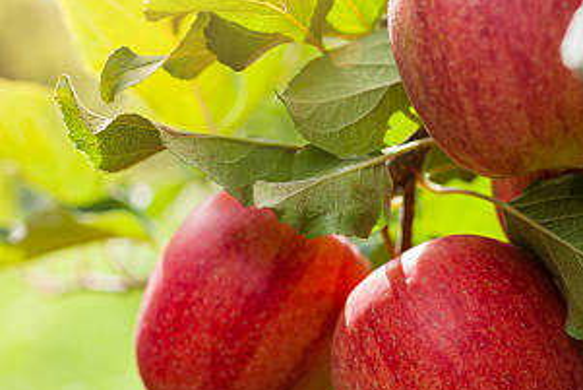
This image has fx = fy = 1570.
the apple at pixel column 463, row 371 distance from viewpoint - 0.456 m
